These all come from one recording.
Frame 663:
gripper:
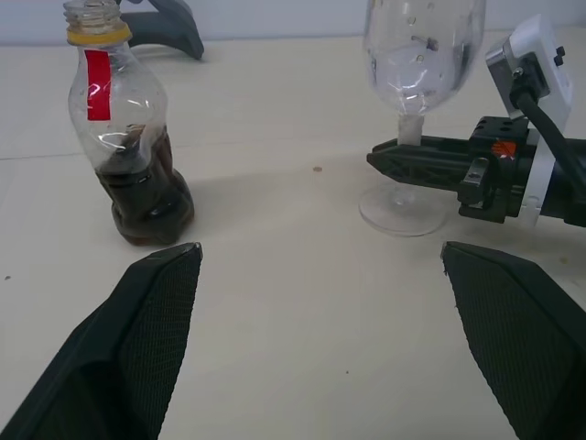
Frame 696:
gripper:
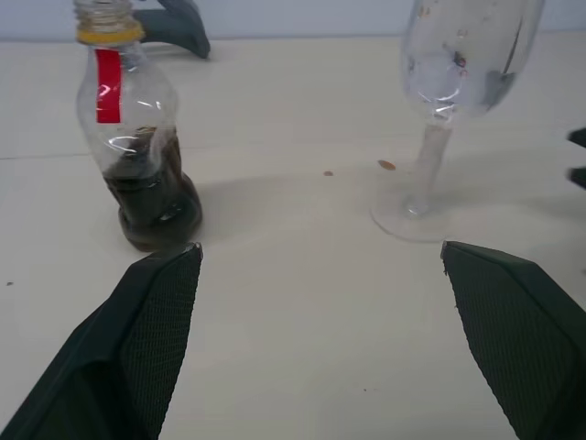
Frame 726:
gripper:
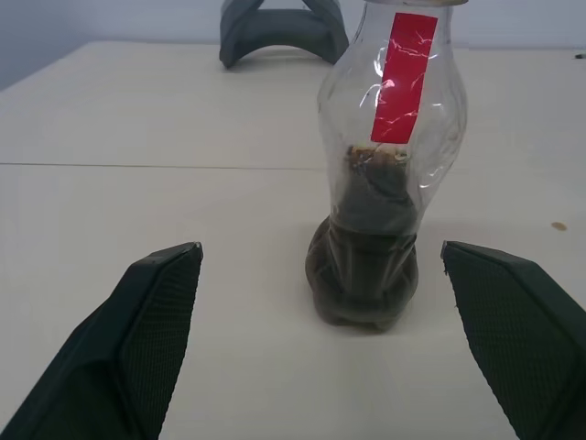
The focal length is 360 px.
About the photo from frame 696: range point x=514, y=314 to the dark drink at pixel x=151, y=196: 20.7 centimeters
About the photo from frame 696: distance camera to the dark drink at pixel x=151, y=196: 22.6 centimeters
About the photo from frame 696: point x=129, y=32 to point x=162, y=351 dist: 17.6 centimeters
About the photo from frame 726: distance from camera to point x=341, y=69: 11.6 centimeters
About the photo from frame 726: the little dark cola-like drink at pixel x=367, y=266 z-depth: 14.7 centimeters
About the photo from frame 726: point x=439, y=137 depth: 12.5 centimeters
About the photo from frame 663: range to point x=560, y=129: 20.1 centimeters
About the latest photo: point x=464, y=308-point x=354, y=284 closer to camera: Point x=464, y=308
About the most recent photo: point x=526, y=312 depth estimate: 6.8 centimeters
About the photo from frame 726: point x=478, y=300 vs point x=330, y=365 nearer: Point x=478, y=300
